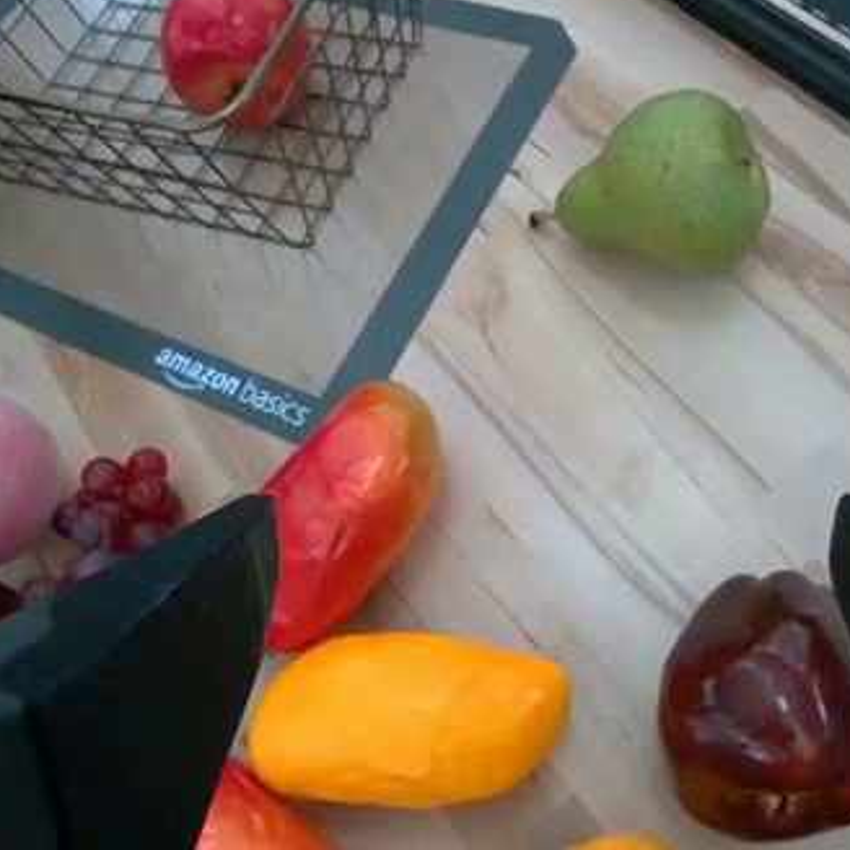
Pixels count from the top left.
> In a horizontally flipped copy of this photo, which side of the red fruit seen at <231, 6> would the orange mango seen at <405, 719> be on: right or left?
left
> If you covered the right half of this photo with your hand, would most of the red fruit seen at <231, 6> still be visible?
yes
> If the matte green pear is the target, is a leftward correction in the camera view the wrong move?
yes
> Which side of the matte green pear, left or right from the camera's view, can a gripper come in from sideways with no risk of bumping the orange mango?
right
> Would the orange mango need a longer hook than the red fruit seen at <231, 6> to pull it in to the camera?
no
